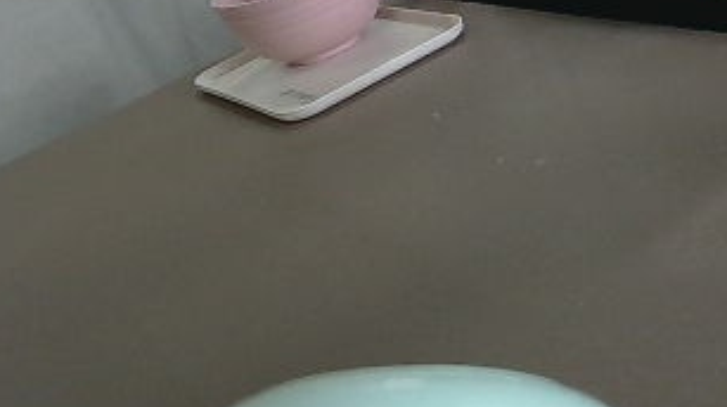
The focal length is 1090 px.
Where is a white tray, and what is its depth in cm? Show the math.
Position in the image: (399, 36)
Edge pixels: (230, 99), (460, 25)
Apparent size = √((460 − 230)² + (99 − 25)²) = 242 px
True size ≈ 24.9 cm
Depth = focal length × true size / apparent size = 1090 × 24.9 / 242 = 112.2 cm
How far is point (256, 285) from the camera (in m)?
0.74
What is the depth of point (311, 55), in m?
1.17
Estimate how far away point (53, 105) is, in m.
1.88
